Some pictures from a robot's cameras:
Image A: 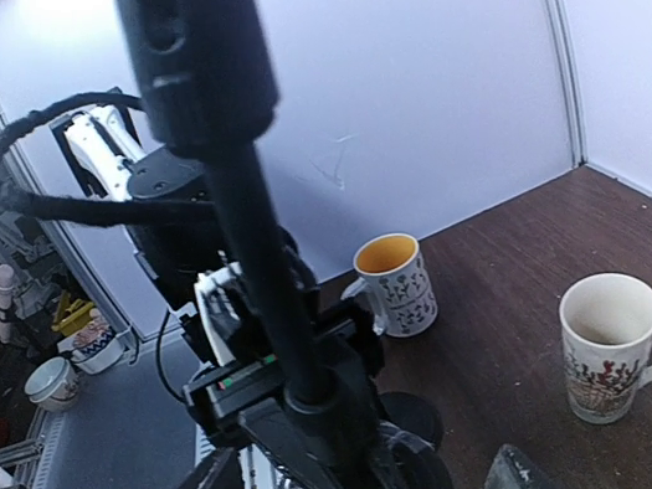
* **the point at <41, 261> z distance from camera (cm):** 111.1
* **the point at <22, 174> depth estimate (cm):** 60.6
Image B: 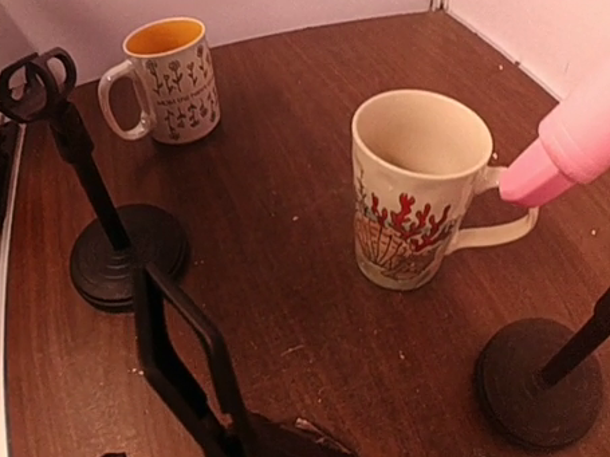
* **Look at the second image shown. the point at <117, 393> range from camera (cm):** 31.1
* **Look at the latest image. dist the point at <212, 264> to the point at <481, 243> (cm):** 22.3
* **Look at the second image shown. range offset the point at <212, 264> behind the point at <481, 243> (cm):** 6.4
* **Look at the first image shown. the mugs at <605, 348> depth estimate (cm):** 27.4
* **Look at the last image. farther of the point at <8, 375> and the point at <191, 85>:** point at <191, 85>
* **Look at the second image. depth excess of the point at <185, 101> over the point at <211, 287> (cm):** 7.3
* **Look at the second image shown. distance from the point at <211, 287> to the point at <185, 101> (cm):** 20.0
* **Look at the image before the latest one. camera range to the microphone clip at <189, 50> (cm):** 5.5
